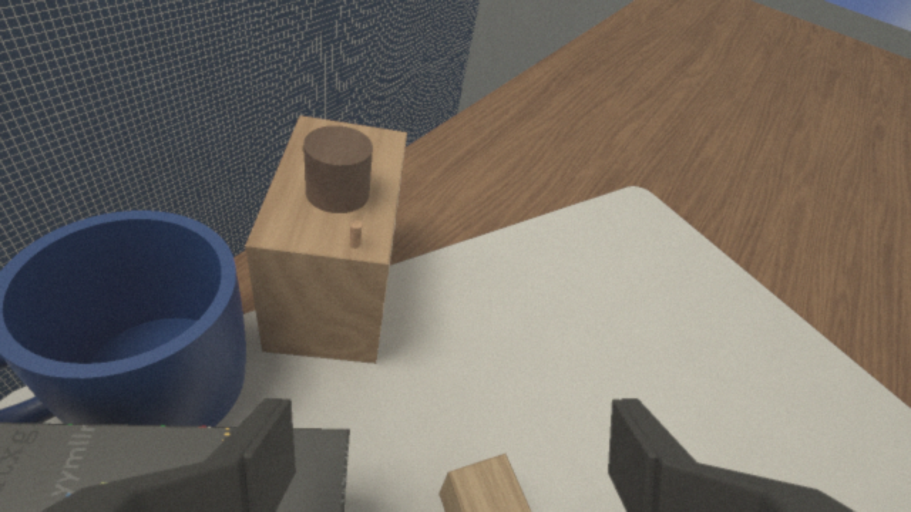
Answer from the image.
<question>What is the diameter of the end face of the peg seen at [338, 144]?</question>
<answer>About 2.6 cm.</answer>
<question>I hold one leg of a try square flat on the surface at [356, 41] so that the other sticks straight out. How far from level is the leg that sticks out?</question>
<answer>About 0 degrees.</answer>
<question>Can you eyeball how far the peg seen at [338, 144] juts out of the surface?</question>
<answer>About 2.4 cm.</answer>
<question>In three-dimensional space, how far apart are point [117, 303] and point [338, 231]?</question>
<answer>About 10.0 cm.</answer>
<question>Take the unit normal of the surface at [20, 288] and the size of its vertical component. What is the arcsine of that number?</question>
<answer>About 0 degrees.</answer>
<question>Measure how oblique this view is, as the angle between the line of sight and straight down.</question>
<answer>About 45 degrees.</answer>
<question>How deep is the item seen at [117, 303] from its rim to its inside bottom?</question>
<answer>About 5.8 cm.</answer>
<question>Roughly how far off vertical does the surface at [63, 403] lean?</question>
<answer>About 1 degree.</answer>
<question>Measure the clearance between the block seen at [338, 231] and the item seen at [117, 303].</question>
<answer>About 0.4 cm.</answer>
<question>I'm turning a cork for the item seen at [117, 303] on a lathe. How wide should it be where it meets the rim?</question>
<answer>About 6.2 cm.</answer>
